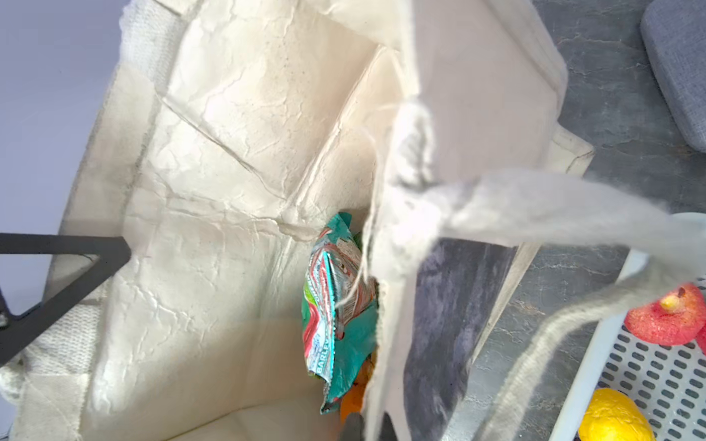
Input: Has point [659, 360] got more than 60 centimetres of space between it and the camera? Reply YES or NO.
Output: NO.
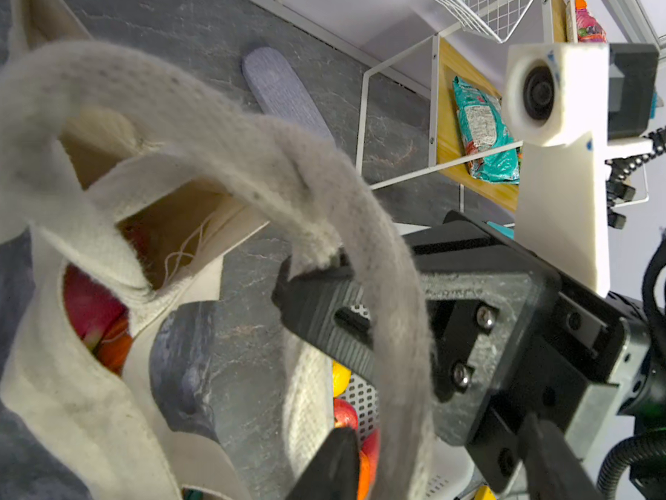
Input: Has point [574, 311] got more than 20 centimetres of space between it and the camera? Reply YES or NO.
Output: NO.
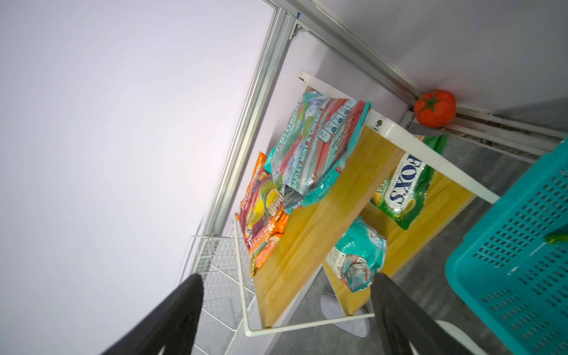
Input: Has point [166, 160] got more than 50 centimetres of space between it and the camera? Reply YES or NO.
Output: NO.
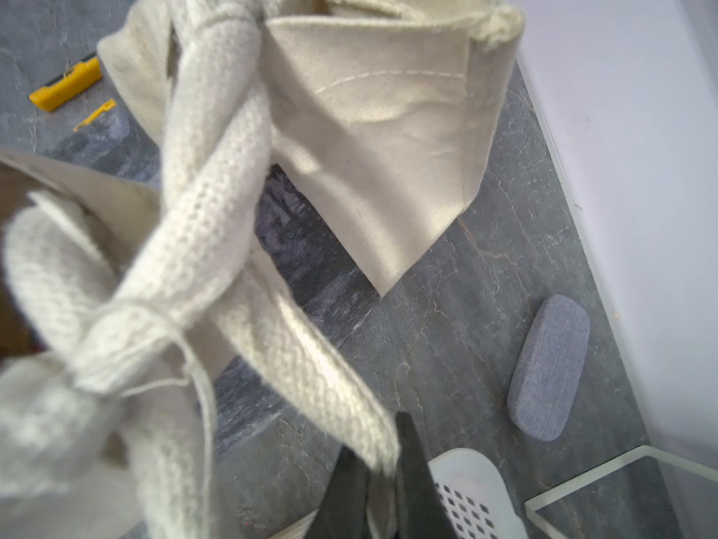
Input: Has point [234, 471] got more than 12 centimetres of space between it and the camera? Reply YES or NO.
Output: YES.
